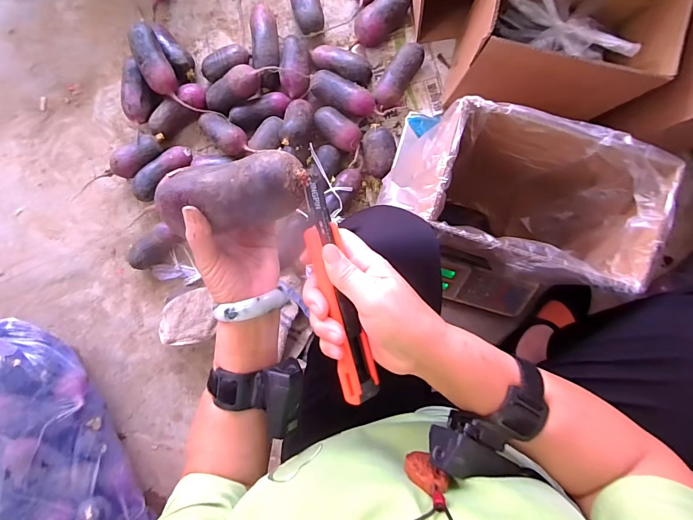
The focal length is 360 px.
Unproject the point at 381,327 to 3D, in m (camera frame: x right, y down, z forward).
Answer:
(0.025, 0.048, 0.263)

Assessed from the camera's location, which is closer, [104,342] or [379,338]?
[379,338]

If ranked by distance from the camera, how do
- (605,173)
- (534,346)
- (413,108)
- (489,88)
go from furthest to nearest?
(413,108) → (534,346) → (489,88) → (605,173)

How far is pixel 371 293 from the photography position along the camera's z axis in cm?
26.1

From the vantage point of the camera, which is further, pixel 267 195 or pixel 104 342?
pixel 104 342

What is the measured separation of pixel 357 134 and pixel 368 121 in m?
0.077

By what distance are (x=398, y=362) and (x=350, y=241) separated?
0.100 meters

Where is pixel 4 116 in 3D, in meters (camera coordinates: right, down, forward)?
(-0.765, -0.321, 0.764)

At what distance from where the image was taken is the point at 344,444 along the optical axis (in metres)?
0.314

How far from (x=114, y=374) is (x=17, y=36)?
0.781m

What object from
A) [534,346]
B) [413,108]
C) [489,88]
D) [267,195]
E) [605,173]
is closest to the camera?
[267,195]

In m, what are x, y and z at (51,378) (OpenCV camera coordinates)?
(-0.573, 0.229, 0.681)

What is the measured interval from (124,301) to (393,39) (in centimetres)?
80.3

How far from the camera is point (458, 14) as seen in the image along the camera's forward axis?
2.361 ft

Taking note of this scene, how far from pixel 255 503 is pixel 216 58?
0.752 m

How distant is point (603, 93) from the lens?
56.3 centimetres

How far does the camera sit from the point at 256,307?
0.325m

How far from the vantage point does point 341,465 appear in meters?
0.281

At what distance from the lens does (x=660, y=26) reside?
21.00 inches

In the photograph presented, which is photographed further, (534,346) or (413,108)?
(413,108)

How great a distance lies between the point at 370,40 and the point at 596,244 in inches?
21.47

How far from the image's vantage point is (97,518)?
650mm

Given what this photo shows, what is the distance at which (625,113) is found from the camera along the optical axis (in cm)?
63.2
